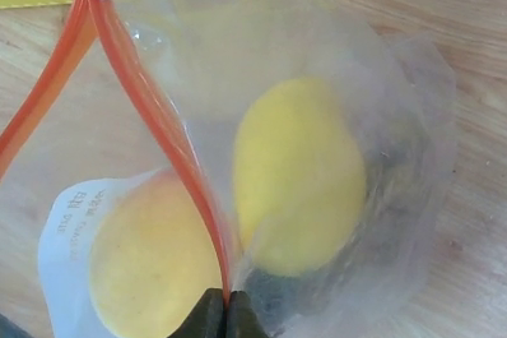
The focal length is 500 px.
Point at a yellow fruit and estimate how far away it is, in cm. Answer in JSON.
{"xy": [298, 171], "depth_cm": 23.1}
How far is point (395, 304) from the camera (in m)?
0.347
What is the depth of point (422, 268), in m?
0.338
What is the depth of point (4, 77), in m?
0.461
